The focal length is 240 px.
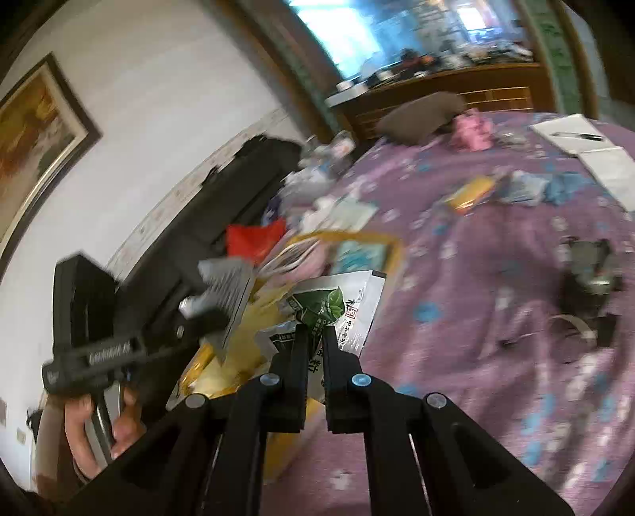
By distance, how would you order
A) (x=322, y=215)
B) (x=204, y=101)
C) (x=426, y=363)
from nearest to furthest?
(x=426, y=363) → (x=322, y=215) → (x=204, y=101)

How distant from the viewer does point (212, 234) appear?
43.46 inches

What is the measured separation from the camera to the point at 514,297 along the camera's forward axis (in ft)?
0.563

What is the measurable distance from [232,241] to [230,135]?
858mm

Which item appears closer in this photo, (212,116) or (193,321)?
(193,321)

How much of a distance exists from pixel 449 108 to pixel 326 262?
47.7 centimetres

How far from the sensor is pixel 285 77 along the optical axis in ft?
3.933

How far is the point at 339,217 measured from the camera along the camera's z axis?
39.3cm

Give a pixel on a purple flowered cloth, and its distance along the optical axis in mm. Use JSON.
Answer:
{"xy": [495, 286], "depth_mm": 192}

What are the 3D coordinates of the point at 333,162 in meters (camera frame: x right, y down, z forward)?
(0.092, -0.507, 1.097)

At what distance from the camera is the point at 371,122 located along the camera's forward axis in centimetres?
115.0

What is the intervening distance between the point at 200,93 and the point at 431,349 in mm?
1681

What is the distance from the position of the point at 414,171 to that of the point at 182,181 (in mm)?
1234

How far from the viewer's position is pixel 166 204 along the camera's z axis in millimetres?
1126

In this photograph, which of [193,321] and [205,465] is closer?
[205,465]

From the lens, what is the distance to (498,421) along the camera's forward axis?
0.116 metres

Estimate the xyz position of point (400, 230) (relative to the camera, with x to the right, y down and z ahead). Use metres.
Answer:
(0.119, -0.053, 0.323)

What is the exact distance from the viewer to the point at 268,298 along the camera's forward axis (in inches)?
11.34

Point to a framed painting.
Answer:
(35, 131)
